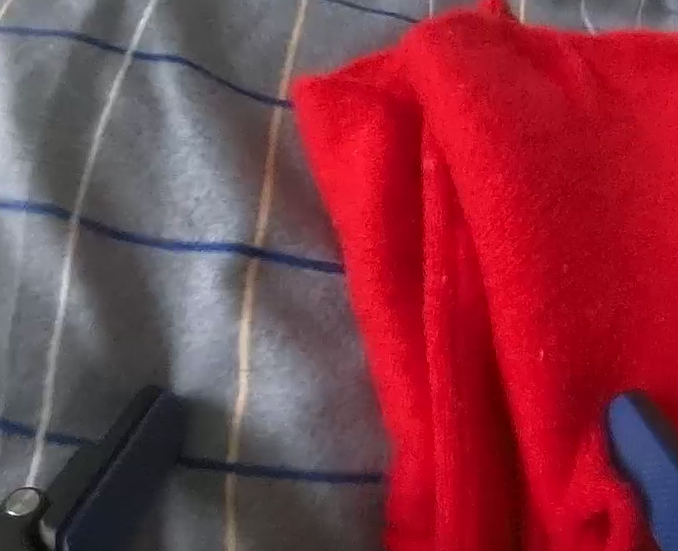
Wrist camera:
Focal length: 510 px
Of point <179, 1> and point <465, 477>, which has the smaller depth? point <465, 477>
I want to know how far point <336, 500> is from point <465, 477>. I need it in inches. 1.1
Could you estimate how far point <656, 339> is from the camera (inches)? 4.2
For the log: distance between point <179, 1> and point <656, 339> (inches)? 6.6
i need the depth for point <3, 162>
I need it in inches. 4.3
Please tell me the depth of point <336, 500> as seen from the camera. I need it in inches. 3.9
